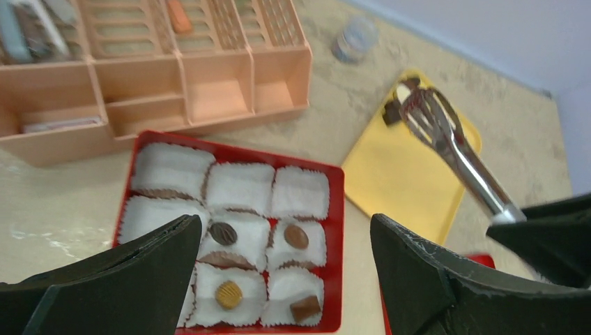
[request] Which way is the small round container at pixel (355, 40) from the gripper, left or right? Tell me briefly.
[reply] Right, I think.
[request] Am I to the right of the red box at pixel (226, 153), meaning I should slide left? Answer yes or no.
[reply] Yes.
[request] Does the yellow tray at pixel (403, 185) lie on the left-hand or right-hand side of the gripper? Tell me briefly.
[reply] Easy: right.
[request] Depth to the small round container at pixel (355, 40), please. Tell me briefly.
[reply] Depth: 48.0 centimeters.
